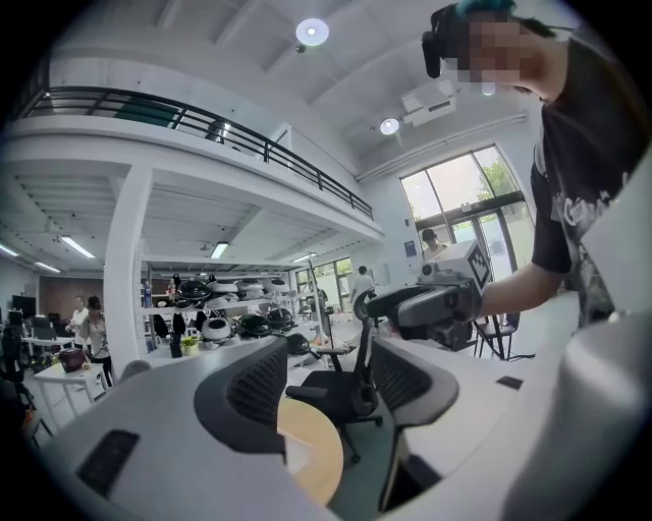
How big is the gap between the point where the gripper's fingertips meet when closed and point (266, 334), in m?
1.751

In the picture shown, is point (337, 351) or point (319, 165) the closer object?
point (337, 351)

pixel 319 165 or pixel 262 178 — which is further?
pixel 319 165

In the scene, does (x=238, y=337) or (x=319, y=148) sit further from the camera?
(x=319, y=148)

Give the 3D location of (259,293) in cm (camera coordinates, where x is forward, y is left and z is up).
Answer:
(157.9, 76.0, -33.7)

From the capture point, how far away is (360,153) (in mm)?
4707

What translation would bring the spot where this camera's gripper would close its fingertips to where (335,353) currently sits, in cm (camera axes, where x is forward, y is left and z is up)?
(109.3, -4.9, -72.4)

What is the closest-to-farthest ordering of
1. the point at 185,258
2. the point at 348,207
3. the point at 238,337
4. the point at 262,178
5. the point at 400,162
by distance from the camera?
1. the point at 185,258
2. the point at 238,337
3. the point at 262,178
4. the point at 348,207
5. the point at 400,162

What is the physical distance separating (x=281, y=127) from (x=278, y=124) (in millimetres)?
108

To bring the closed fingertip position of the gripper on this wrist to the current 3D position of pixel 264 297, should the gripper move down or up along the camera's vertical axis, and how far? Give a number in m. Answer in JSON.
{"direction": "down", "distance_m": 0.326}

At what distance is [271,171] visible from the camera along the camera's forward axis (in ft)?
5.612

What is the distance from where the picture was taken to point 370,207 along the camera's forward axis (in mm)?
4949

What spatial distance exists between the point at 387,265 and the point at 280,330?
3.845m

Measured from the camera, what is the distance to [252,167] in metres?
1.504

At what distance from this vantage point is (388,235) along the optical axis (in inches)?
181.86

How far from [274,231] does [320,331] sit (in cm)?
236.6

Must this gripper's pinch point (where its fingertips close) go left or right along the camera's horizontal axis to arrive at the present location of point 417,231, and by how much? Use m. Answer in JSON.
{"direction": "right", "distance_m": 2.640}

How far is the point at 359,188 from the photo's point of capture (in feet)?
16.444

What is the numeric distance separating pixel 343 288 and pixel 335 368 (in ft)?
15.031

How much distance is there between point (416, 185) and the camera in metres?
4.276

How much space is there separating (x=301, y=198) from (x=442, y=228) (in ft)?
13.298

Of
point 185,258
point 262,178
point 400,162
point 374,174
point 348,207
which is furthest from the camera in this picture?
point 374,174

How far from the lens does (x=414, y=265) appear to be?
13.529 ft

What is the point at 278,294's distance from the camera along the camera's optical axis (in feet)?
5.753

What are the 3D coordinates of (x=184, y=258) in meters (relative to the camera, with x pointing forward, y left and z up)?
(1.035, 1.231, 0.032)

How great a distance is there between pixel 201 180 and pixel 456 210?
18.165 ft

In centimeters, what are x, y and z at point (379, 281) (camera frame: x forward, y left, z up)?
(459.6, -155.2, -57.6)
